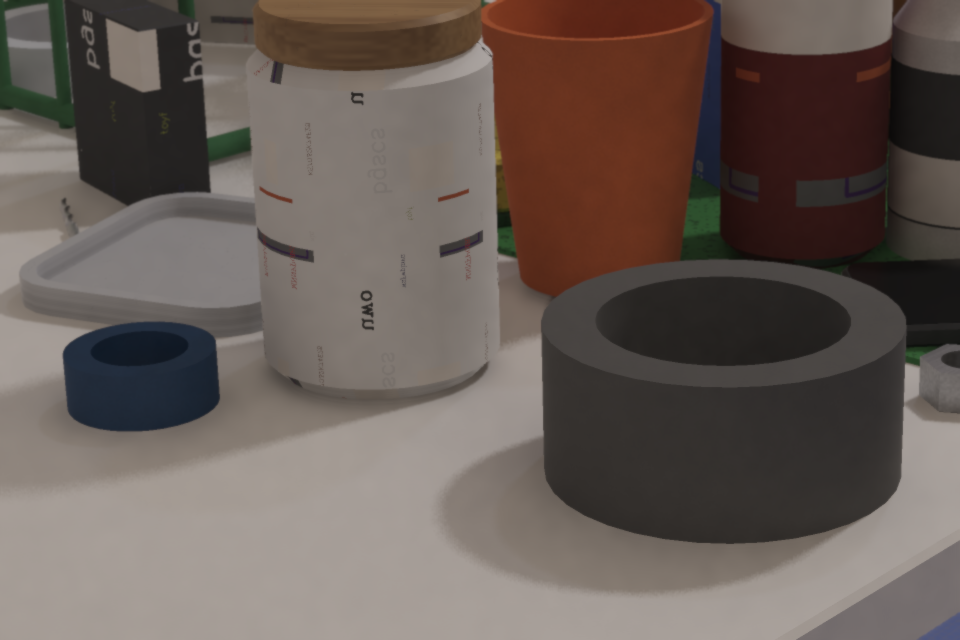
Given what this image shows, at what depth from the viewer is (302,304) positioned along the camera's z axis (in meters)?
0.80

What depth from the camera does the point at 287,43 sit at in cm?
76.9

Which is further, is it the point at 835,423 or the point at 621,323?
the point at 621,323

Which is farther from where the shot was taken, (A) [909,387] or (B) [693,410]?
(A) [909,387]

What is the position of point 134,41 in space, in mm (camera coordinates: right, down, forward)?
(-136, -110, 967)

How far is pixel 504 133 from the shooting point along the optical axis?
874 millimetres

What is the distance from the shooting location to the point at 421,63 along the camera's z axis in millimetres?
769

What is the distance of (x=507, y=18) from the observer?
896mm

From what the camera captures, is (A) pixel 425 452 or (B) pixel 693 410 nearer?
(B) pixel 693 410

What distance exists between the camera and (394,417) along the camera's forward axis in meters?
0.79

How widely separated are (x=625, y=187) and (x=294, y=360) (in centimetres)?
13.9

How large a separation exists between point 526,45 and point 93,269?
19.7cm

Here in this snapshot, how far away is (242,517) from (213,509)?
1.1cm

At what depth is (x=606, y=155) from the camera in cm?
85.5

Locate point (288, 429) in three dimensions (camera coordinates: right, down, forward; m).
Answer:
(-0.061, 0.035, 0.784)

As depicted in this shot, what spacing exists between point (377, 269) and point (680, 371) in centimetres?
13.1

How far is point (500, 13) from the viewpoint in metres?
0.89
